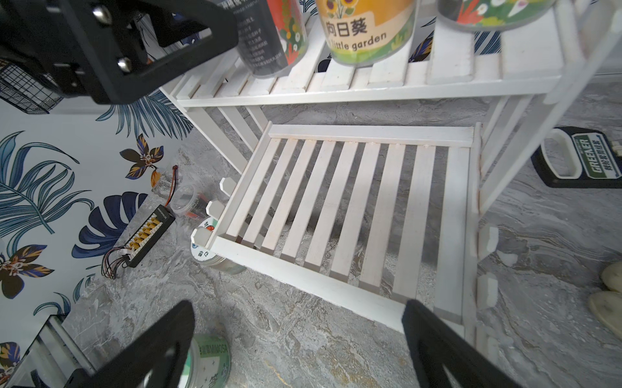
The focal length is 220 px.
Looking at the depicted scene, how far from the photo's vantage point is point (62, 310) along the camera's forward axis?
21.79 inches

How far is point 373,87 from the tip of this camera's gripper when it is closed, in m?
0.122

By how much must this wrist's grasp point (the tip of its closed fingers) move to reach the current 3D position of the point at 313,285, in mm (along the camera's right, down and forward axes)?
(12, 40, 125)

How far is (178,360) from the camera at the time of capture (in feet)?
0.274

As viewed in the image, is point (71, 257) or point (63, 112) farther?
point (71, 257)

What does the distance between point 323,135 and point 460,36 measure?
0.208m

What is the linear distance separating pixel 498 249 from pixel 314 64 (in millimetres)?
336

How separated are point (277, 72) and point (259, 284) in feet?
1.105

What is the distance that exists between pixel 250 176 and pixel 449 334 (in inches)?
11.73

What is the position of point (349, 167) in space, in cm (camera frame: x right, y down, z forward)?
(6.3, -2.7, 28.6)

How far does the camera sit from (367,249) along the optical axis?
0.229 metres

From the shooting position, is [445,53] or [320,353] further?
[320,353]

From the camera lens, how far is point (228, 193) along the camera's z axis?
308 millimetres

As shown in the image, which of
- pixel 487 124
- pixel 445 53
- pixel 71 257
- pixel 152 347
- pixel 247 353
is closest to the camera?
pixel 152 347

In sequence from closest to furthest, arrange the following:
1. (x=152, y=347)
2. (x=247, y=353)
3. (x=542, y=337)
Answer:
(x=152, y=347)
(x=542, y=337)
(x=247, y=353)

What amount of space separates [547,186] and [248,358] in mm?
503

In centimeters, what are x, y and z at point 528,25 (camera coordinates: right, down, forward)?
(11.1, -7.5, 10.6)

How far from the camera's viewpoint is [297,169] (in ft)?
1.040

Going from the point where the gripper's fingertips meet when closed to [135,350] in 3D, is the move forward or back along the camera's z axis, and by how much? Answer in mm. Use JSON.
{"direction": "back", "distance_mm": 29}

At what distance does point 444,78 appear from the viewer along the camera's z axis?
0.370ft

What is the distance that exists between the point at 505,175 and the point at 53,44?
0.294 metres

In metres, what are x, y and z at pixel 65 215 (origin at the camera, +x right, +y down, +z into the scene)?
(-0.586, 0.061, 0.541)

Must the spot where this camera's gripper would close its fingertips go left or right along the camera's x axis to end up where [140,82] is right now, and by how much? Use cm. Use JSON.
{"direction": "left", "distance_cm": 10.4}

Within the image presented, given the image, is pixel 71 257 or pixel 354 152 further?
pixel 71 257

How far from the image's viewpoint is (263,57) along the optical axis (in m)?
0.160

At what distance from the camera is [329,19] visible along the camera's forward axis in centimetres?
12.5

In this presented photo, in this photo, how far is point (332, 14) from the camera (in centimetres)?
12.1
